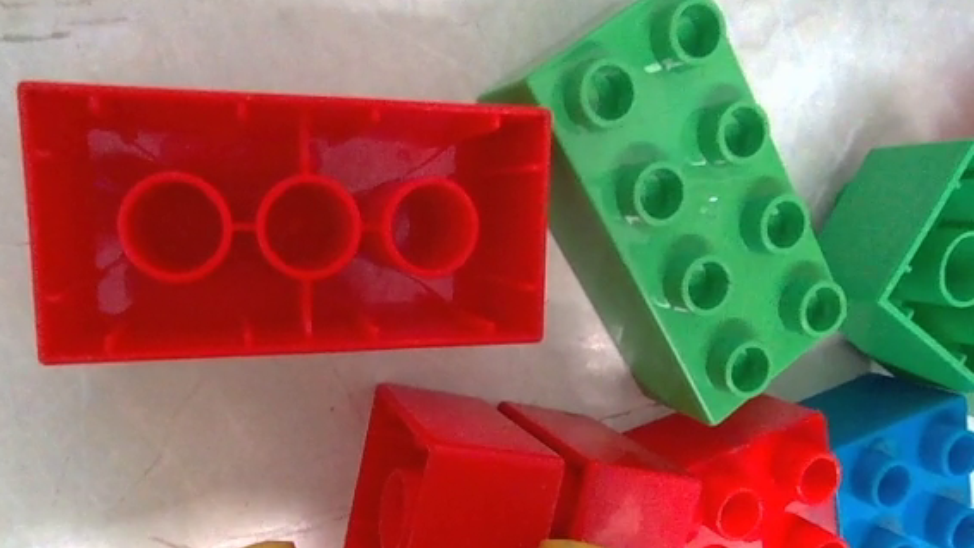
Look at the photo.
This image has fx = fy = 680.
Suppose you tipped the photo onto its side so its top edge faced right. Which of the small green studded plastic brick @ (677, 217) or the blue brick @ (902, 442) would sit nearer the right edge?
the small green studded plastic brick

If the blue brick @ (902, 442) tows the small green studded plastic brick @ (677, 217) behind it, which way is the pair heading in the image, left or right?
right

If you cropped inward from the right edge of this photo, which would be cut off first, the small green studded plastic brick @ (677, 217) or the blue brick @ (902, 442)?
the blue brick

